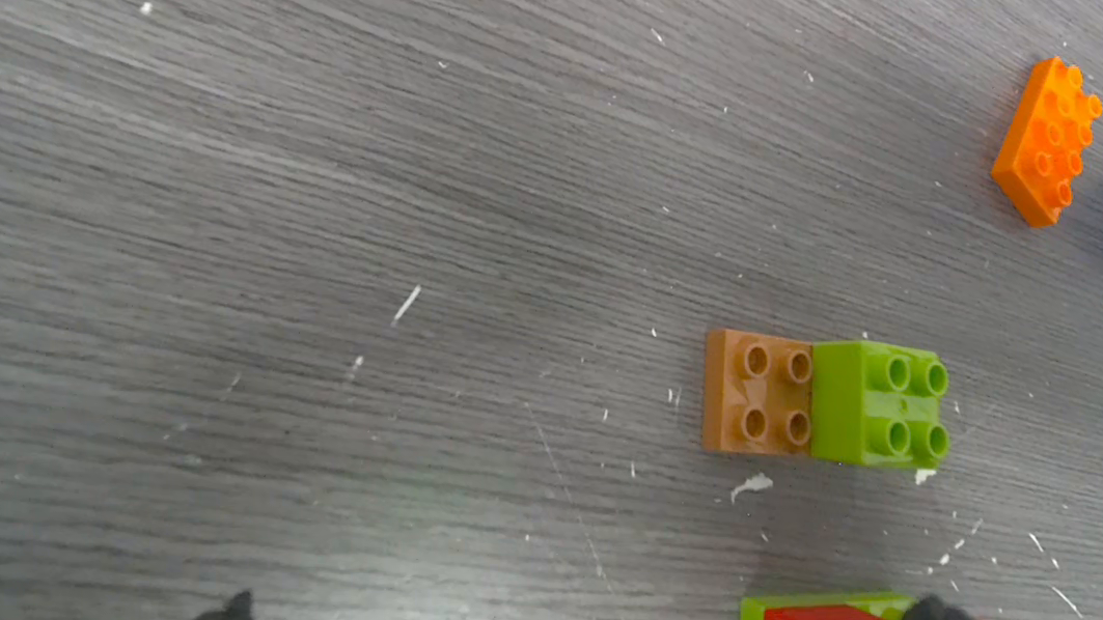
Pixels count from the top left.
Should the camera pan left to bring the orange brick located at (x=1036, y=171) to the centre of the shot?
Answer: No
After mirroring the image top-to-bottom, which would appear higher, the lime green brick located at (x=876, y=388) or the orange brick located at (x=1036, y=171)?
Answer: The lime green brick
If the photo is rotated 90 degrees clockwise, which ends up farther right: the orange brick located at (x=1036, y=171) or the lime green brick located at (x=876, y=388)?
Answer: The orange brick
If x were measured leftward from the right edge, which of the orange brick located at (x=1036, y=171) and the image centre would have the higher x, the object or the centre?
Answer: The centre
